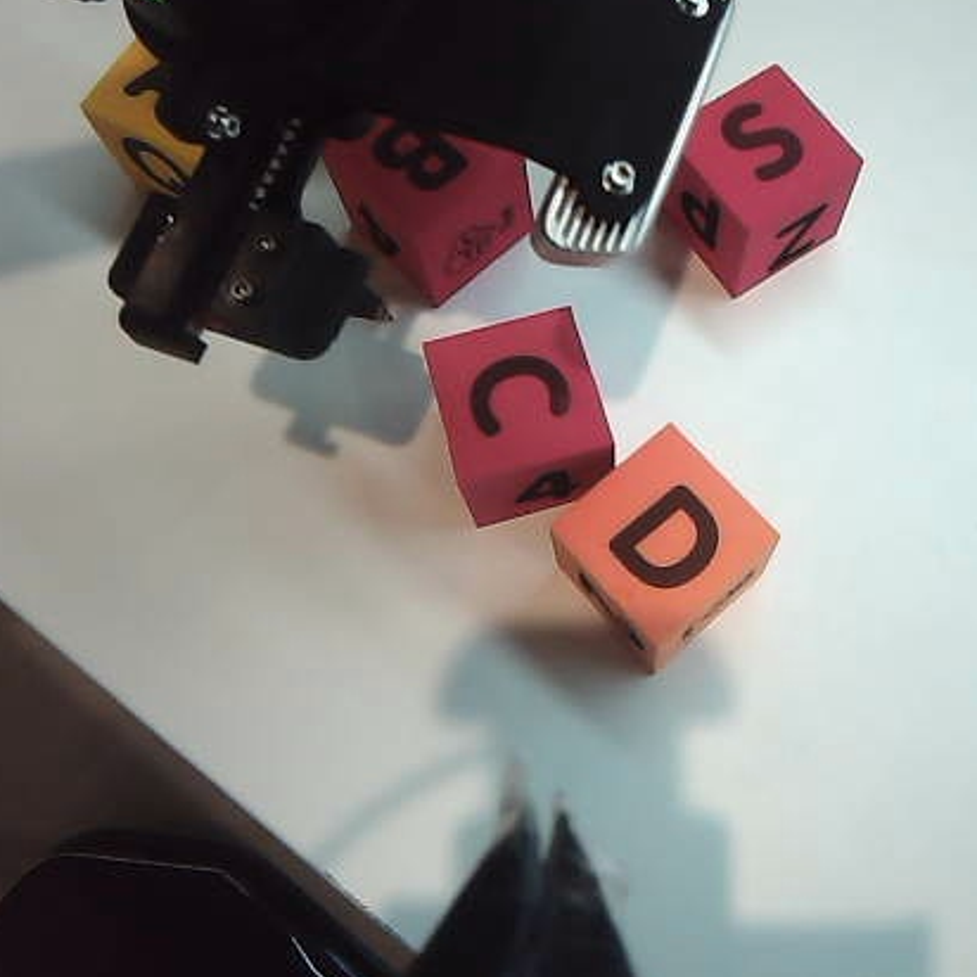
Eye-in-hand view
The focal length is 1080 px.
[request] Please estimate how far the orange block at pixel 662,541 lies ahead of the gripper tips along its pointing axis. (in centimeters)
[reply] approximately 20 centimeters
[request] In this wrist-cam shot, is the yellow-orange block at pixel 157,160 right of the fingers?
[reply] no
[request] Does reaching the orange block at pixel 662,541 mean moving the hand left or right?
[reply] right
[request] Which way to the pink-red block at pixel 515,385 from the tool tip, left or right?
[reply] left
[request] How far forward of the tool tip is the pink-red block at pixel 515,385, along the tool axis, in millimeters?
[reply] approximately 234 millimeters
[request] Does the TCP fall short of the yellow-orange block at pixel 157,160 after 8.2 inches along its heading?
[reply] yes
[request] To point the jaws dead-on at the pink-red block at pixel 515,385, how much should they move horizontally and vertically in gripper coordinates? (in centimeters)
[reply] left: 4 centimeters, down: 9 centimeters
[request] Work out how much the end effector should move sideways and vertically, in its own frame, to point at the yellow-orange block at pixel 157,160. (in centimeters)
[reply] left: 17 centimeters, down: 4 centimeters
